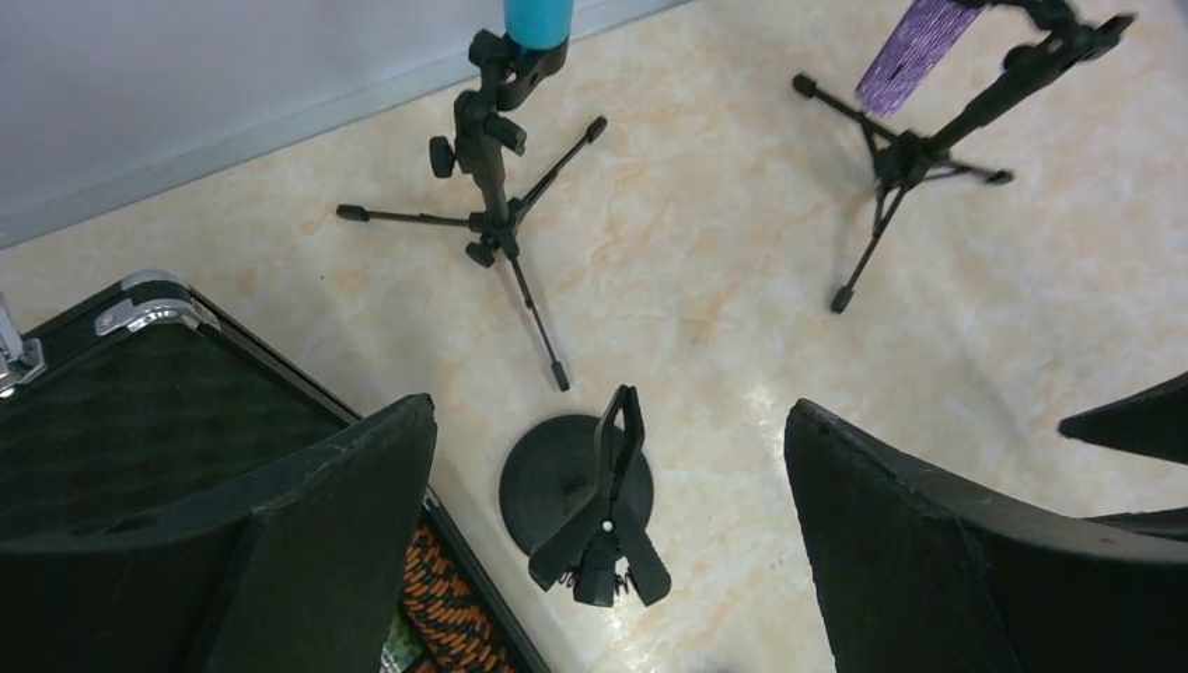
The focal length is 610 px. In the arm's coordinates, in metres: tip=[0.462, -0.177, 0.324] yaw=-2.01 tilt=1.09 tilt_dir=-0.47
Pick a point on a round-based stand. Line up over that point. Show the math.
Round-based stand: at (551, 468)
Going straight down, the gripper lands at: (588, 435)
Error right in the image ≈ -0.016 m
Error up in the image ≈ -0.010 m
Image right, in the arm's axes = (cos(yaw), sin(yaw)) = (cos(-2.01), sin(-2.01)) = (-0.425, -0.905)
Image up, in the arm's axes = (-sin(yaw), cos(yaw)) = (0.905, -0.425)
Move = error right · image right + error up · image up = -0.016 · (-0.425, -0.905) + (-0.010) · (0.905, -0.425) = (-0.002, 0.019) m
Target = tip + move = (0.462, -0.177) + (-0.002, 0.019) = (0.460, -0.158) m
Length of the move = √((-0.002)² + 0.019²) = 0.019 m
Lined up already (within 0.02 m)? 0.019 < 0.02, so yes
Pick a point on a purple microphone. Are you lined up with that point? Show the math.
Purple microphone: at (897, 63)
Going straight down, the gripper lands at: (588, 435)
Error right in the image ≈ 0.217 m
Error up in the image ≈ 0.263 m
Image right, in the arm's axes = (cos(yaw), sin(yaw)) = (cos(-2.01), sin(-2.01)) = (-0.425, -0.905)
Image up, in the arm's axes = (-sin(yaw), cos(yaw)) = (0.905, -0.425)
Move = error right · image right + error up · image up = 0.217 · (-0.425, -0.905) + 0.263 · (0.905, -0.425) = (0.146, -0.308) m
Target = tip + move = (0.462, -0.177) + (0.146, -0.308) = (0.608, -0.485) m
Length of the move = √(0.146² + (-0.308)²) = 0.341 m
Lined up (within 0.02 m)? 0.341 ≥ 0.02, so no
